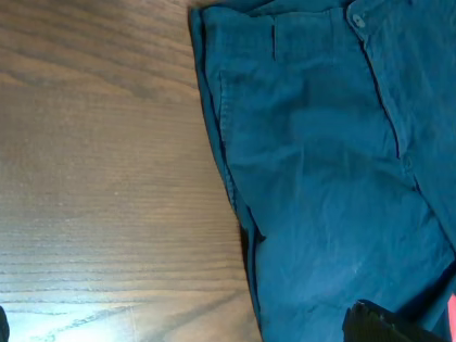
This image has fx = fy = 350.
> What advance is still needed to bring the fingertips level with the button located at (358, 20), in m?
Approx. 0.348m
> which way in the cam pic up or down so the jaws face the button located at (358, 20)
Up
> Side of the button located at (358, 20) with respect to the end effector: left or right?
Right
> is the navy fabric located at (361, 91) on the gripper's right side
Yes
